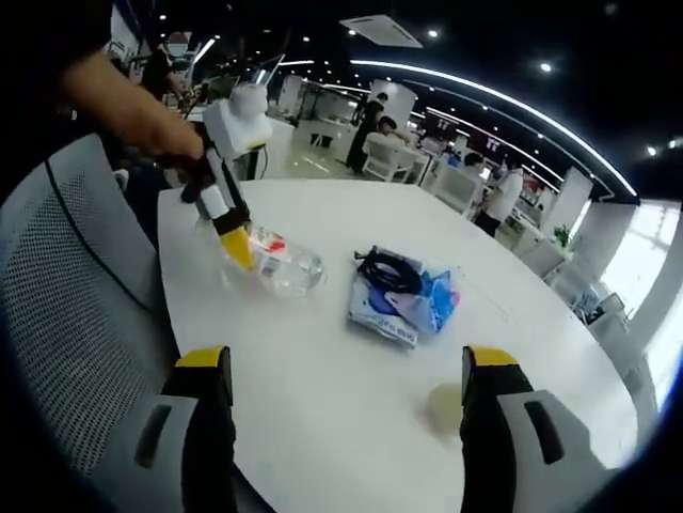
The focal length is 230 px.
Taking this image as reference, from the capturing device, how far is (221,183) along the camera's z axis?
0.626ft

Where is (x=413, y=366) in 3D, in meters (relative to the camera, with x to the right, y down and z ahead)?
(0.092, 0.153, 0.267)

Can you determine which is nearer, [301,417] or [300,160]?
[301,417]

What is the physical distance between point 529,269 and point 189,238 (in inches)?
48.05

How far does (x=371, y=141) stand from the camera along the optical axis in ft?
9.468

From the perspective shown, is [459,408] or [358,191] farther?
[358,191]

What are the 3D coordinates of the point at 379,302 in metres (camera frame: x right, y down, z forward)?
(0.052, 0.077, 0.335)

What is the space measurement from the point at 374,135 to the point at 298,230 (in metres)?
2.934

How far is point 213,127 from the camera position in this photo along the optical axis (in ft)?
0.571

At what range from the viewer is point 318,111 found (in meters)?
5.322

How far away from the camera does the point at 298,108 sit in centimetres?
532.6

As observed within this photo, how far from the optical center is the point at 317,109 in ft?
17.371

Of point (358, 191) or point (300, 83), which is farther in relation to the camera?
point (300, 83)

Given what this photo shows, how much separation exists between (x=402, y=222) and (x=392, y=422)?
55.0 cm

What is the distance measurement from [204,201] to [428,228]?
2.144 feet

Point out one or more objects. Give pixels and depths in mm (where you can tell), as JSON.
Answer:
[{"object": "grey mesh chair", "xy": [80, 278]}, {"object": "blue packet", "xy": [403, 300], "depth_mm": 325}]

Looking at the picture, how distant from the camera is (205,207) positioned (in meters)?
0.188

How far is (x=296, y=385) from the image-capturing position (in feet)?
0.671
